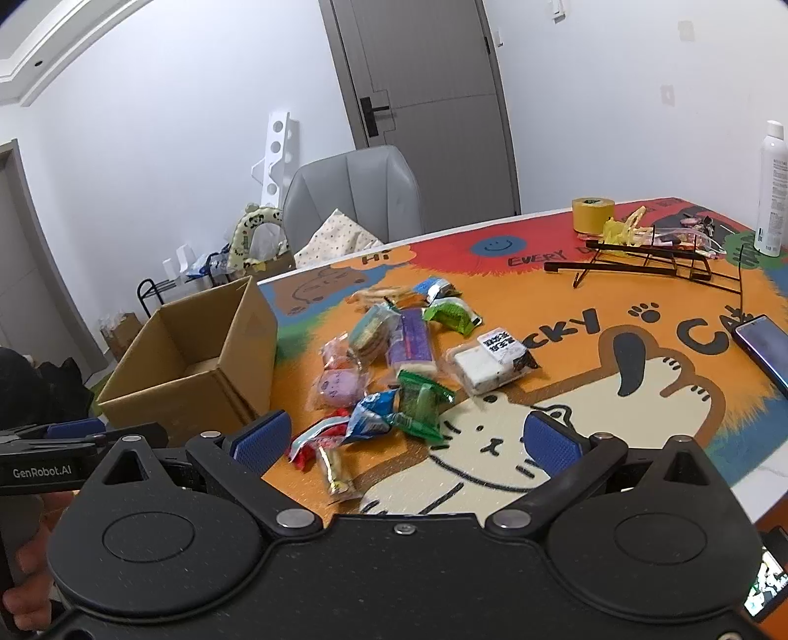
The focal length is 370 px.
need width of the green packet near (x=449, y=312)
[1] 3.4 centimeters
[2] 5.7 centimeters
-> 1
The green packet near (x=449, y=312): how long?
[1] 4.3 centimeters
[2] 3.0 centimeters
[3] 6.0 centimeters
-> 3
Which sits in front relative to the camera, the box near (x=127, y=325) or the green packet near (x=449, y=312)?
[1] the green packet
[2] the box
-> 1
